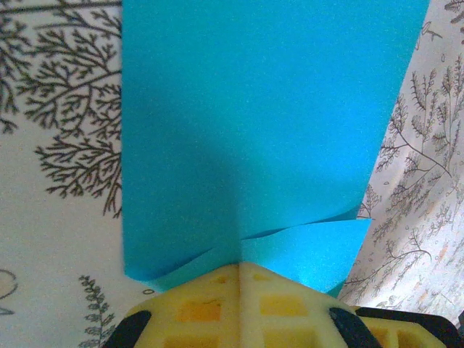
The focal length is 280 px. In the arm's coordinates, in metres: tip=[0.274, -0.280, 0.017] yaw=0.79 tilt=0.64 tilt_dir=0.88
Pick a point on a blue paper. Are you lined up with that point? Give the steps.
Blue paper: pixel (268, 123)
Spot straight below the gripper: (237, 275)
Error right in the picture ~ 0.012 m
Error up in the picture ~ 0.049 m
Picture right, in the arm's axes = (cos(yaw), sin(yaw)) = (cos(0.79), sin(0.79)) = (0.704, 0.710)
Picture up, in the arm's axes = (-sin(yaw), cos(yaw)) = (-0.710, 0.704)
Move = error right * picture right + error up * picture up = 0.012 * (0.704, 0.710) + 0.049 * (-0.710, 0.704) = (-0.026, 0.043) m
Goal = tip + move = (0.274, -0.280) + (-0.026, 0.043) = (0.248, -0.237) m
Length of the move = sqrt((-0.026)**2 + 0.043**2) = 0.050 m
Lined up (within 0.02 m)? 0.050 >= 0.02, so no
